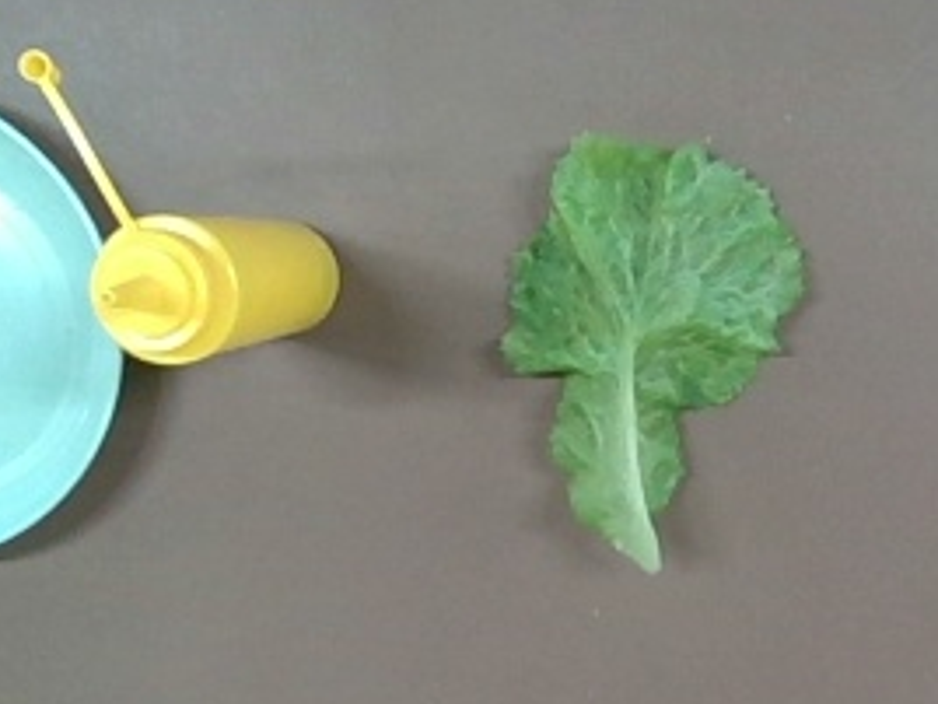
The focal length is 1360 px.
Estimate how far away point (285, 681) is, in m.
0.602
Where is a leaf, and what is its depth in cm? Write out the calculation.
Position in the image: (663, 271)
Edge pixels: (556, 460), (719, 162)
Apparent size = sqrt((719 - 556)**2 + (460 - 162)**2) = 340 px
Real size ~ 13.8 cm
Depth = focal length * real size / apparent size = 1360 * 13.8 / 340 = 55.2 cm
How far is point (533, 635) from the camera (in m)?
0.594
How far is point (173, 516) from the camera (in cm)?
58.9
